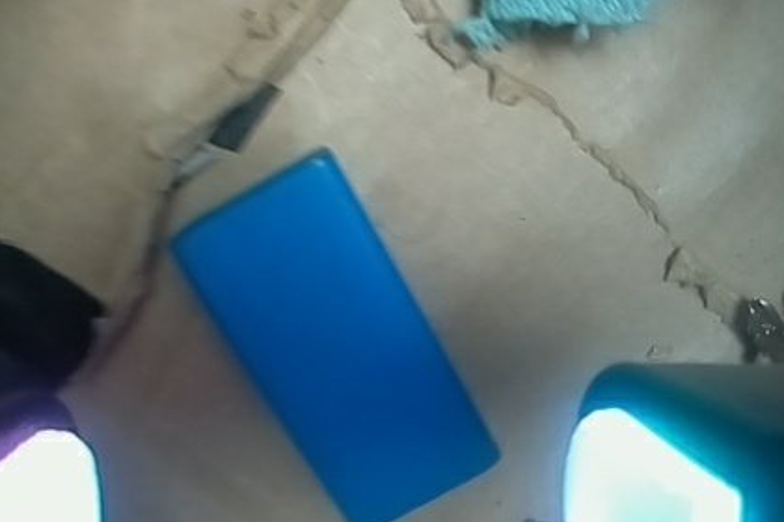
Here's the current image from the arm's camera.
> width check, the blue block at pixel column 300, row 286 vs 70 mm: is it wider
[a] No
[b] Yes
[a] No
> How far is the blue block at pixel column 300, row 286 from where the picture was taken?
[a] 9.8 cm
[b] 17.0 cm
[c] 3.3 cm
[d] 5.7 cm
[a] 9.8 cm
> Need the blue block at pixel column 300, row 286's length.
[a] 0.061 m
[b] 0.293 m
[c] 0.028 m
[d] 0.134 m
[a] 0.061 m
